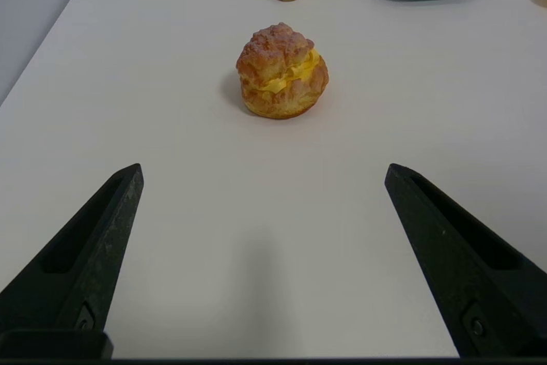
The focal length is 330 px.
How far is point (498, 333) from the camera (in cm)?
7.0
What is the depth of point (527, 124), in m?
0.266
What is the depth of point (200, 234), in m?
0.224
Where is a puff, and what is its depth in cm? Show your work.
Location: (282, 72)
Opposite edges: (253, 113), (305, 37)
Span in the image = √((305 − 253)² + (113 − 37)²) = 92 px
Real span ≈ 7.3 cm
Depth = focal length × real span / span in the image = 330 × 7.3 / 92 = 26.2 cm
